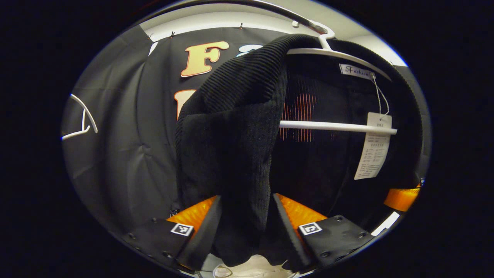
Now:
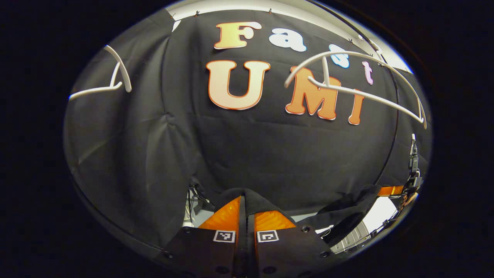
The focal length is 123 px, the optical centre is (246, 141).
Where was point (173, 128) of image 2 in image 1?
[150, 158]
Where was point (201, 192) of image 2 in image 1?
hidden
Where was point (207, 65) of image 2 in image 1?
[175, 96]
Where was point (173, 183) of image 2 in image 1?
[155, 210]
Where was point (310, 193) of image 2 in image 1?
hidden
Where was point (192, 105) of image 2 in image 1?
[165, 136]
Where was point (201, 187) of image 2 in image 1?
hidden
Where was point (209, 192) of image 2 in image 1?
hidden
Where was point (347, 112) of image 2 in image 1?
hidden
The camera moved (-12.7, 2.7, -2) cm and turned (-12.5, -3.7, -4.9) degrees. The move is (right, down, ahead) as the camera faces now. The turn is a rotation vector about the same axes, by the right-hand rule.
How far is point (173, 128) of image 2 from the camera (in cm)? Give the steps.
Same point in image 1: (150, 158)
Lens distortion: too large to triangulate
Depth by eye ≈ 68.1 cm
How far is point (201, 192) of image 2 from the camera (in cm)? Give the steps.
Same point in image 1: hidden, so can't triangulate
Depth by eye ≈ 95.5 cm
